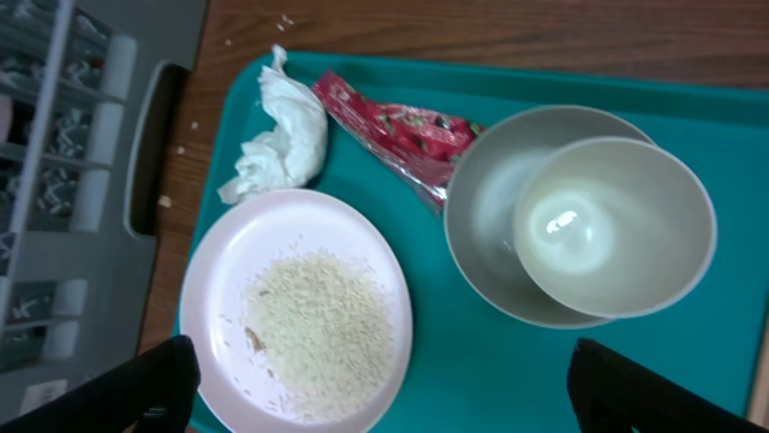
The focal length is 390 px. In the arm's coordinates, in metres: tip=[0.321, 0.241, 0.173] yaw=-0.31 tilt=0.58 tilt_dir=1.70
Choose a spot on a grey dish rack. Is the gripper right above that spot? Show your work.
Grey dish rack: pixel (97, 54)
Spot straight below the gripper: (451, 290)
Offset right in the picture ≈ -0.251 m
Offset up in the picture ≈ 0.168 m
Picture right, in the arm's axes = (cos(yaw), sin(yaw)) = (cos(-0.31), sin(-0.31)) = (0.952, -0.305)
Picture up, in the arm's axes = (-sin(yaw), cos(yaw)) = (0.305, 0.952)
Move = offset right × picture right + offset up × picture up = -0.251 × (0.952, -0.305) + 0.168 × (0.305, 0.952) = (-0.188, 0.236) m
New position = tip + move = (0.321, 0.241) + (-0.188, 0.236) = (0.133, 0.477) m
Distance to move = √((-0.188)² + 0.236²) = 0.302 m
Lined up (within 0.02 m)? 0.302 ≥ 0.02, so no
